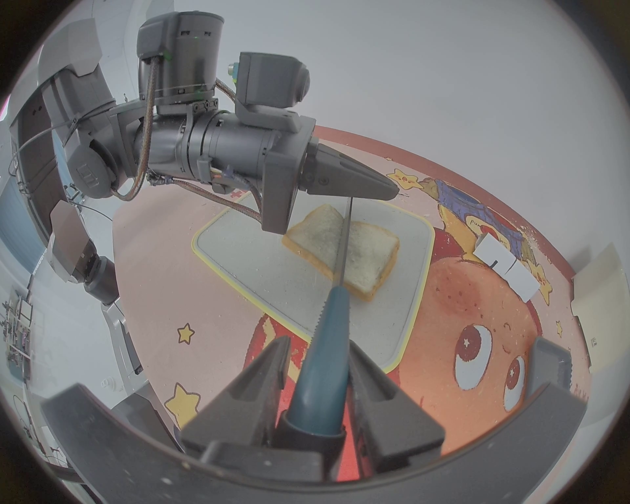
point <452, 220> or point <412, 135> in front: Point <452, 220>.
point <384, 165> or point <170, 253> farther away: Point <384, 165>.
point <450, 355> camera distance: 114 mm.
3D distance between point <384, 165> and point <450, 355>: 324 mm.
depth reading for point <421, 282>: 153 mm.
